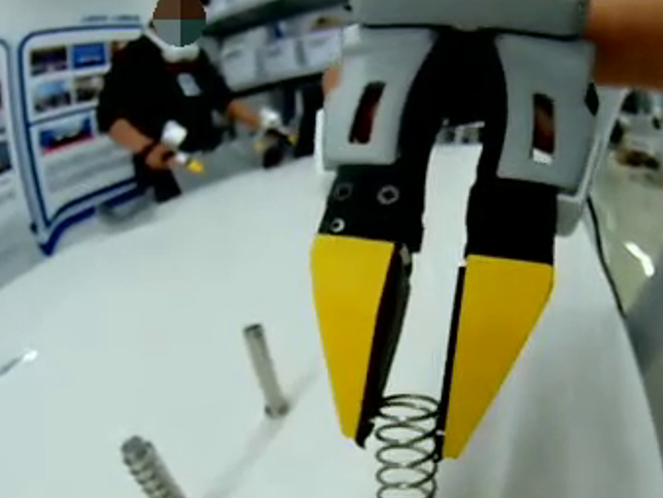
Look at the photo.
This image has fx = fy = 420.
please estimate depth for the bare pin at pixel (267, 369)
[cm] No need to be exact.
22
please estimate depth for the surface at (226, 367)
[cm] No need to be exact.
29
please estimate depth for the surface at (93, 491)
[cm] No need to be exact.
19
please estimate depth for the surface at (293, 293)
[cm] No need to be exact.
40
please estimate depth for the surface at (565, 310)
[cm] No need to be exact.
29
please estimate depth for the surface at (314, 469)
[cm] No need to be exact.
19
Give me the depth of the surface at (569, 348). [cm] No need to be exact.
24
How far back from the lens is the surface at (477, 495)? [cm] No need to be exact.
15
